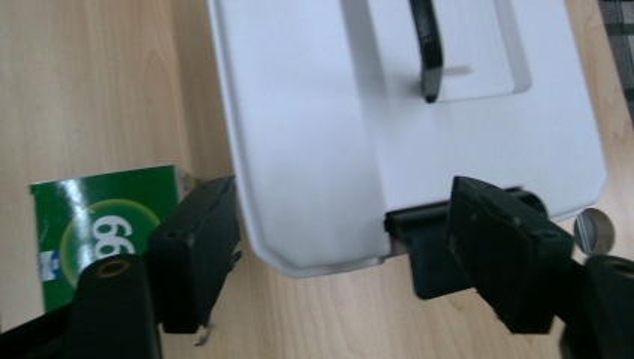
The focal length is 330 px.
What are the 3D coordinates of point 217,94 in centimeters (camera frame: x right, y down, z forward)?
(-8.3, -7.1, 27.3)

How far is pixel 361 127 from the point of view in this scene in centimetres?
13.7

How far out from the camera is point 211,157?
26.6 centimetres

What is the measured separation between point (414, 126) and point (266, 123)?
2.51 inches

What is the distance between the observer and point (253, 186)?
0.127 metres

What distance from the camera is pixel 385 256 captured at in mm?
136

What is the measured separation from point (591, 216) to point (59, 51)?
508 mm

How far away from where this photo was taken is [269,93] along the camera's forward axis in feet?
0.431

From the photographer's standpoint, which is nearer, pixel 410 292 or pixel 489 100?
pixel 489 100

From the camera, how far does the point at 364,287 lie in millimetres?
275

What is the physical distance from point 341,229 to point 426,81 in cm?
7.0

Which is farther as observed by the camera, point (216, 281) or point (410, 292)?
point (410, 292)

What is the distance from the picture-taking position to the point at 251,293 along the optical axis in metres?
0.259

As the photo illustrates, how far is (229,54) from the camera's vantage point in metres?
0.131

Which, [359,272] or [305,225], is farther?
[359,272]

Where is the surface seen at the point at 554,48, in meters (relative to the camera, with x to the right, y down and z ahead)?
(0.119, -0.066, 0.162)

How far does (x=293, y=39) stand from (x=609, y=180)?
0.375m
